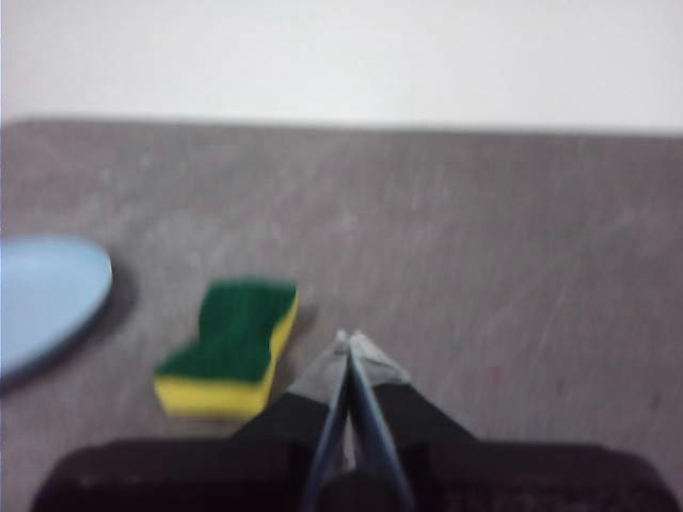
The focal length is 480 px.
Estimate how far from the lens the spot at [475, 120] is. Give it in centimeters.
75.6 centimeters
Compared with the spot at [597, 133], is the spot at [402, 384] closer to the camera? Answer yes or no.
yes
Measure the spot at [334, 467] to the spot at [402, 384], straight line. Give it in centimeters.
2.1 centimeters
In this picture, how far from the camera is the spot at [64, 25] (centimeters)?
85.0 centimeters
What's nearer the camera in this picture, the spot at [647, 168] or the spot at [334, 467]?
the spot at [334, 467]
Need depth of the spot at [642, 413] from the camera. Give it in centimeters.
28.0 centimeters
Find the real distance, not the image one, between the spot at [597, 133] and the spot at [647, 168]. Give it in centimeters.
13.4 centimeters
